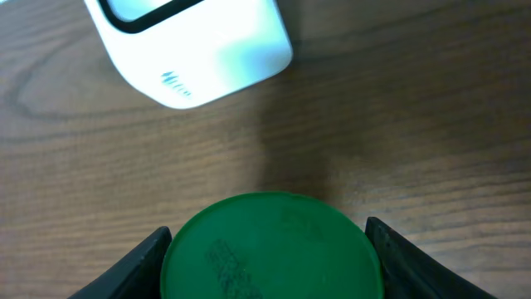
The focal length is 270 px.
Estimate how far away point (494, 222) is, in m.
0.139
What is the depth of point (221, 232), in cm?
7.4
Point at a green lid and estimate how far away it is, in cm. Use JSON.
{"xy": [270, 245], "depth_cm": 7.1}
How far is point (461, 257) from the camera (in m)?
0.142
